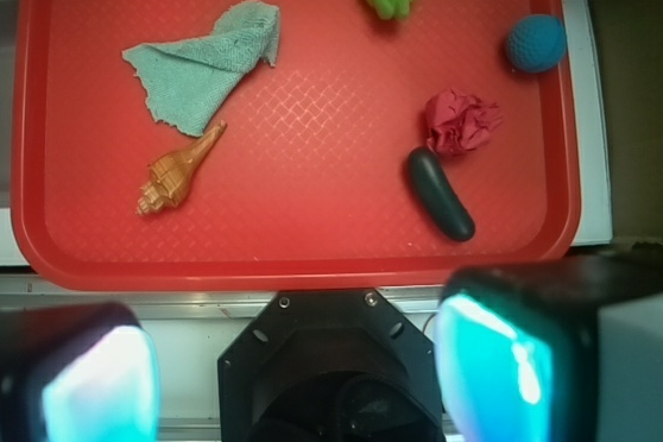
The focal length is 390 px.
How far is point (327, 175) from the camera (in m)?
0.28
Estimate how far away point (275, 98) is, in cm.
28.5
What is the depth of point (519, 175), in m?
0.28
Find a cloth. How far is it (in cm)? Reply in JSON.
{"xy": [201, 67], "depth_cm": 27.9}
